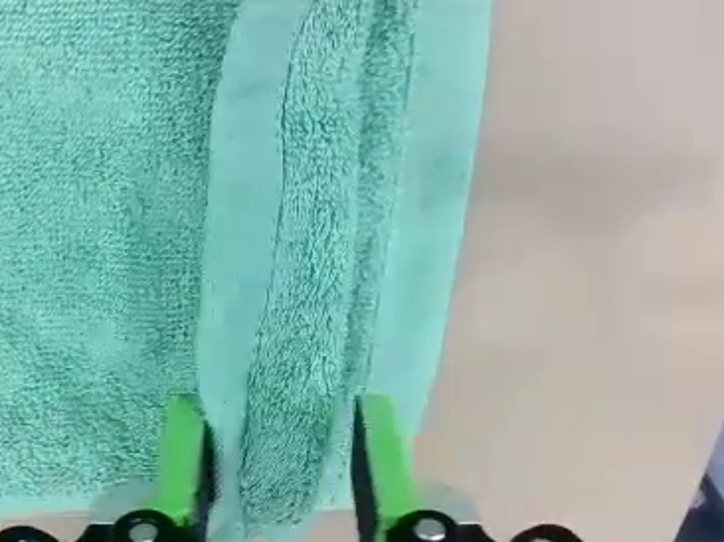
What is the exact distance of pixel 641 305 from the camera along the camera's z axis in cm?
19.7

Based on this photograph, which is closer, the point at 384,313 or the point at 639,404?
the point at 384,313

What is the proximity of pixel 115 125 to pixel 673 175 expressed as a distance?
14.5cm

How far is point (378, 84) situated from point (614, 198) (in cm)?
7.4

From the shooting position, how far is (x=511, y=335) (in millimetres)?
191

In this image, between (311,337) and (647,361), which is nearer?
(311,337)

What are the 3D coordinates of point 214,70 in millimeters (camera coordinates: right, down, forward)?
(-32, -44, 151)

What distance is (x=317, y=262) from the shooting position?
0.147 m

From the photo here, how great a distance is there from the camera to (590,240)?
18.6 cm

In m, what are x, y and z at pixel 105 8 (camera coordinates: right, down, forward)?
(-0.054, -0.057, 0.141)

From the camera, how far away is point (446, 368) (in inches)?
7.52

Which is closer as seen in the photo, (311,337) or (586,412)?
(311,337)

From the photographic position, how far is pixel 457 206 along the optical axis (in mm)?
174

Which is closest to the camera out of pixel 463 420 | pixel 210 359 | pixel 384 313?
pixel 210 359

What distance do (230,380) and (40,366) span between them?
0.176 feet

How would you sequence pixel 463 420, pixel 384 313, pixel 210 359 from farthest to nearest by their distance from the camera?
pixel 463 420 > pixel 384 313 > pixel 210 359

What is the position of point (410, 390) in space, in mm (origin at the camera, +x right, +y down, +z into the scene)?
(13, 31, 186)

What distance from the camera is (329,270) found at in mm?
148

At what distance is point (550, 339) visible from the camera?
194mm

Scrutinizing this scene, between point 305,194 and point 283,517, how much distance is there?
7.8 centimetres

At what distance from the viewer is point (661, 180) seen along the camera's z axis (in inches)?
7.28

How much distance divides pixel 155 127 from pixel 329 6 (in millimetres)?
48

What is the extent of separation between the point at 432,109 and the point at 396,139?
1.2 centimetres
